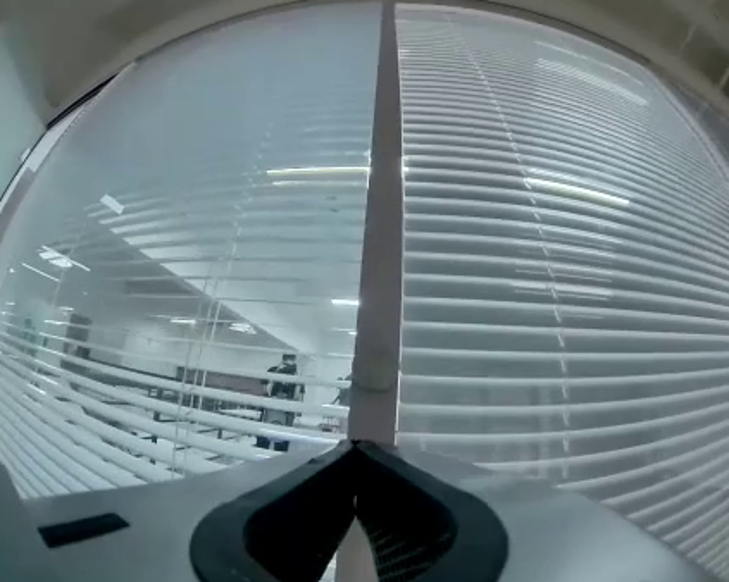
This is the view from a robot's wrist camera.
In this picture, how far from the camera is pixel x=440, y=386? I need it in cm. approximately 17.2cm
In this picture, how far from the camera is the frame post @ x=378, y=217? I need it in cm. approximately 21.5cm
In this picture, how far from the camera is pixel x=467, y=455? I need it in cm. approximately 15.3cm
